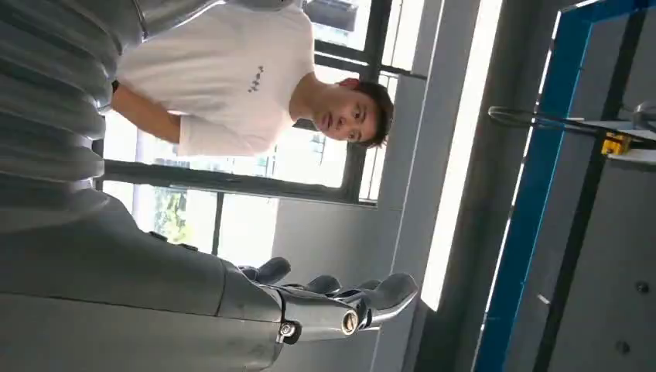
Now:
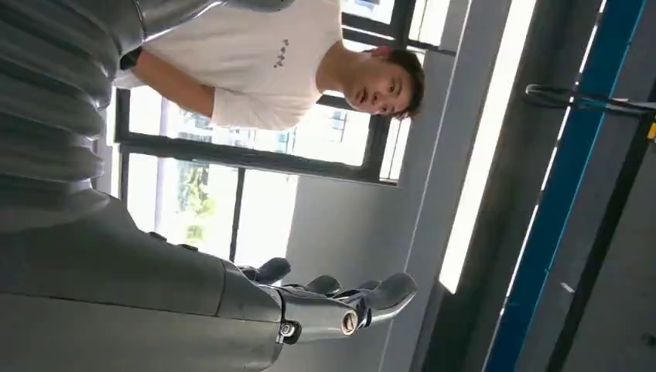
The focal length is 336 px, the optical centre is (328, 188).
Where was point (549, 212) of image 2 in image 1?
[520, 227]
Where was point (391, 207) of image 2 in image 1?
[371, 227]
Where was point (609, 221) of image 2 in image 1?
[577, 232]
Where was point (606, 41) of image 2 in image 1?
[560, 66]
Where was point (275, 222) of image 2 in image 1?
[256, 247]
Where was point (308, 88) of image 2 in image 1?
[280, 114]
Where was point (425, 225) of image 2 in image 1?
[405, 244]
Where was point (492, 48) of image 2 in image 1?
[460, 73]
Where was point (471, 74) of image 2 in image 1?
[442, 97]
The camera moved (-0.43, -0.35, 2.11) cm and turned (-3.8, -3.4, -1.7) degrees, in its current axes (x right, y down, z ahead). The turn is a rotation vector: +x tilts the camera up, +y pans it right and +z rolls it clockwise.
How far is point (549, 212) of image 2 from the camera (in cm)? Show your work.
Match in image 1: (520, 227)
Lens distortion: small
Without the rotation = (520, 227) rotated by (3.8, 3.4, 1.7) degrees = (545, 212)
Parallax in x = 545 - 549 = -4 px, too small to triangulate
Estimated depth ≈ 150.8 cm
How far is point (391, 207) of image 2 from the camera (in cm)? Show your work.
Match in image 1: (371, 227)
Lens distortion: small
Without the rotation = (371, 227) rotated by (3.8, 3.4, 1.7) degrees = (390, 206)
Parallax in x = 390 - 391 = -1 px, too small to triangulate
Estimated depth ≈ 339.0 cm
